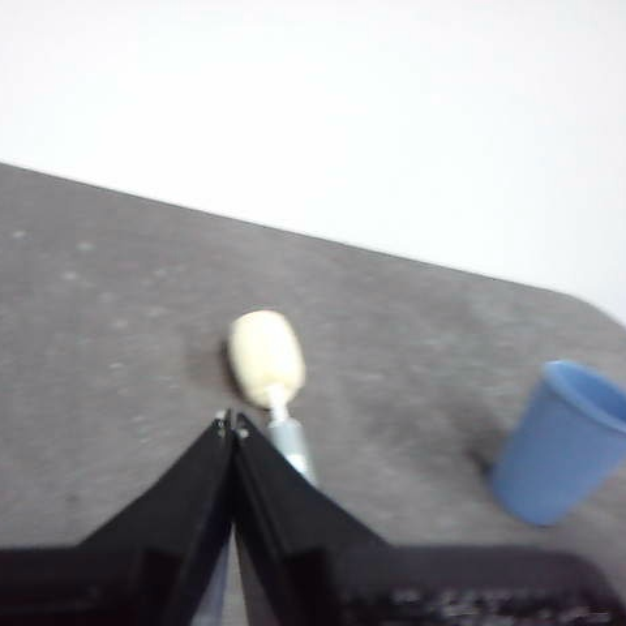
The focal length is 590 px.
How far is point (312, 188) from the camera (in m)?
0.833
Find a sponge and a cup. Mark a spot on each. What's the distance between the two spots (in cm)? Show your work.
Sponge: pixel (266, 357), depth ≈ 45.4 cm
Cup: pixel (566, 441), depth ≈ 41.9 cm
Gap in the image plane ≈ 21.6 cm
Depth gap = 45.4 − 41.9 = 3.5 cm
Distance = √(gap in the image plane² + depth gap²) = √(21.6² + 3.5²) = 21.9 cm
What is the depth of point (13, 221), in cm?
60.2
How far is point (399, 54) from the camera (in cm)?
76.2
